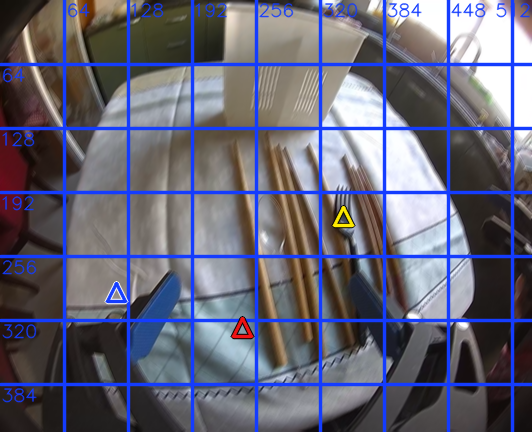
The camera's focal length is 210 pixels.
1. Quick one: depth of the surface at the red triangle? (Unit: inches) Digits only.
6.1
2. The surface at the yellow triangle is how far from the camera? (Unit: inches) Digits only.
8.2
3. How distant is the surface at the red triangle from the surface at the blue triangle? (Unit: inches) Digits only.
4.8
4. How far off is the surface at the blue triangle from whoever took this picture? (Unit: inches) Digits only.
5.8
